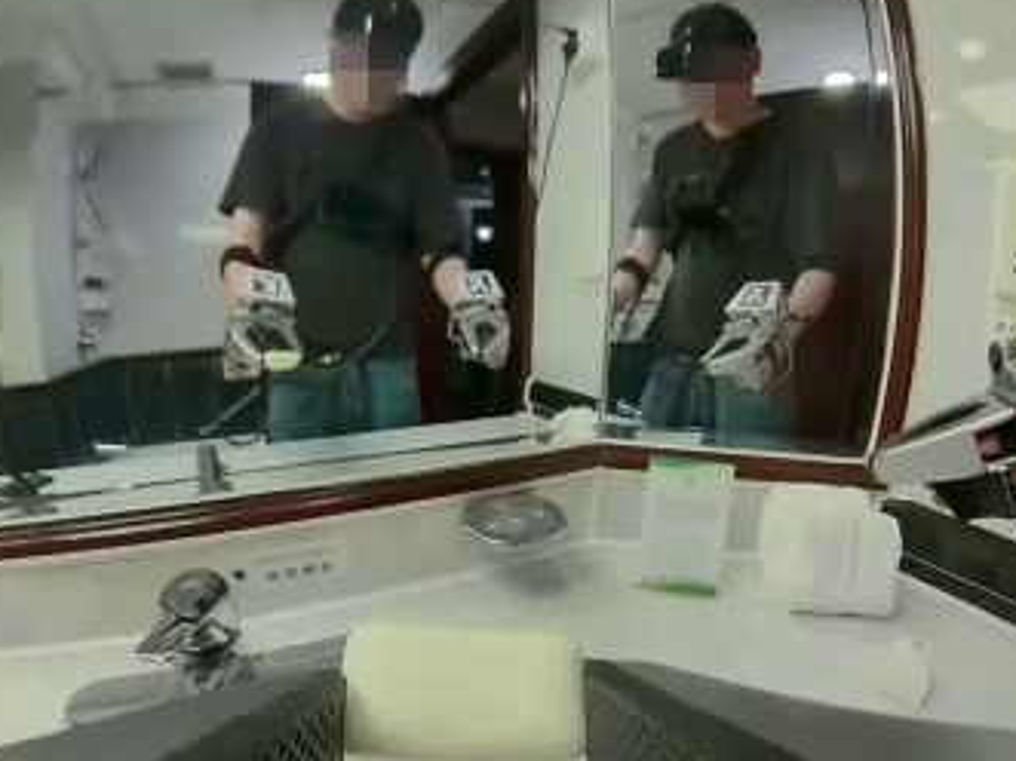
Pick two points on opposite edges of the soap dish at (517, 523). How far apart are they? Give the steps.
Physical size: about 10.5 cm
Edges: (465, 525), (563, 513)
Apparent size = sqrt((563 - 465)^2 + (525 - 513)^2) = 99 px
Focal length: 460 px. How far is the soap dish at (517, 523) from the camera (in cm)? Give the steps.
Depth = focal length * physical size / apparent size = 460 * 10.5 / 99 = 48.8 cm
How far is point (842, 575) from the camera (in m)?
0.385
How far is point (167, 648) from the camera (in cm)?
22.0
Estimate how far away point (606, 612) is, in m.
0.445
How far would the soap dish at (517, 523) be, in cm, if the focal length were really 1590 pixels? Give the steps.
Depth = focal length * physical size / apparent size = 1590 * 10.5 / 99 = 168.6 cm
